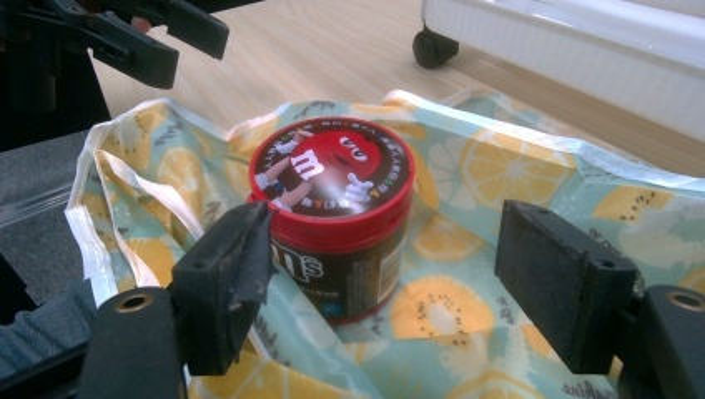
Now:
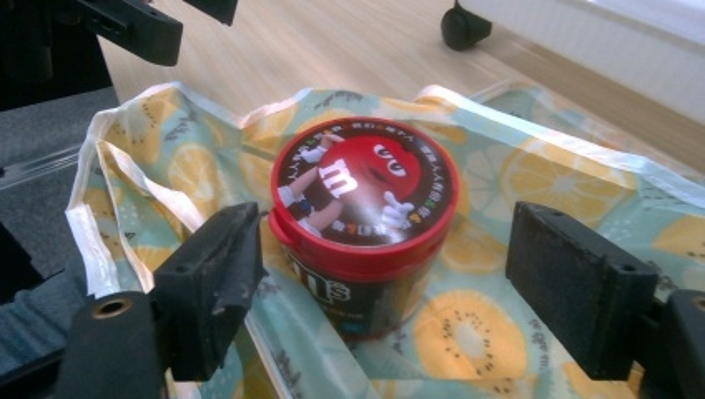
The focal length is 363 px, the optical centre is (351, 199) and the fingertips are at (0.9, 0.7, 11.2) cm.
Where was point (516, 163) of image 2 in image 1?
[472, 153]
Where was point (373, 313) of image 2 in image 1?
[347, 291]
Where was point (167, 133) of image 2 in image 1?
[156, 139]
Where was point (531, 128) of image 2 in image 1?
[482, 121]
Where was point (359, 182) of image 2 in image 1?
[325, 166]
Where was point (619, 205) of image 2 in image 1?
[564, 183]
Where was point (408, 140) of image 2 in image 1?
[370, 133]
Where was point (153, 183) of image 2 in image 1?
[144, 180]
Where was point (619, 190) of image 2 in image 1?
[562, 170]
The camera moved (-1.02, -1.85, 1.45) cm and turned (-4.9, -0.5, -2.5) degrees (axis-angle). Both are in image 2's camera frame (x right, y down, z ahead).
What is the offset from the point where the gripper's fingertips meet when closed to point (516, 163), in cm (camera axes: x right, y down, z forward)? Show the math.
In image 1: (472, 153)
Lens distortion: small
Without the rotation = (472, 153) rotated by (4.9, 0.5, 2.5) degrees = (480, 126)
Shift in y = 126 - 163 = -37 px
Pixels from centre = 126 - 199 = -73 px
Depth = (focal length * move down - pixels from centre * move ahead) / shift = (363 * (-1.85) - (-73) * 1.45) / (-37) = (-671.55 - (-105.85)) / (-37) = -565.7 / (-37) = 15.3 cm
Right of the camera = (x - centre x) * depth / focal length = (516 - 351) * 15.3 / 363 = 7.0 cm
Down from the camera = (y - centre y) * depth / focal length = (163 - 199) * 15.3 / 363 = -1.5 cm
Offset = (right, down, depth) - fingertips = (7.0, -1.5, 15.3) - (0.9, 0.7, 11.2) = (6.1, -2.2, 4.1) cm
Would closing now pinch that exact spot? no
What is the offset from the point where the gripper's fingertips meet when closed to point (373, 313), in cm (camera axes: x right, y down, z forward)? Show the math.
In image 1: (347, 291)
Lens distortion: small
Without the rotation = (347, 291) rotated by (4.9, 0.5, 2.5) degrees = (347, 258)
Shift in y = 258 - 313 = -55 px
Pixels from centre = 258 - 199 = 59 px
Depth = (focal length * move down - pixels from centre * move ahead) / shift = (363 * (-1.85) - 59 * 1.45) / (-55) = (-671.55 - 85.55) / (-55) = -757.1 / (-55) = 13.8 cm
Right of the camera = (x - centre x) * depth / focal length = (373 - 351) * 13.8 / 363 = 0.8 cm
Down from the camera = (y - centre y) * depth / focal length = (313 - 199) * 13.8 / 363 = 4.3 cm
Offset = (right, down, depth) - fingertips = (0.8, 4.3, 13.8) - (0.9, 0.7, 11.2) = (-0.1, 3.6, 2.6) cm
Would closing now pinch that exact spot? no
